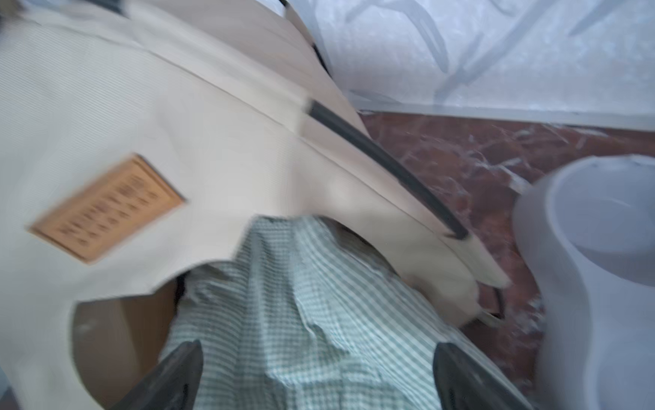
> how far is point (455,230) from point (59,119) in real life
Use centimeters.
The distance is about 19.8 cm.
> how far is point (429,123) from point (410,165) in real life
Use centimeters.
The distance is about 8.0 cm.
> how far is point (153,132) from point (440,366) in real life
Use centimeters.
The distance is about 14.6 cm.
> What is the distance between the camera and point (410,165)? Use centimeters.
Approximately 39.4 cm.
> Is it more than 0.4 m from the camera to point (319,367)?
No.
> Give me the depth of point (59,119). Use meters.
Its depth is about 0.109 m.
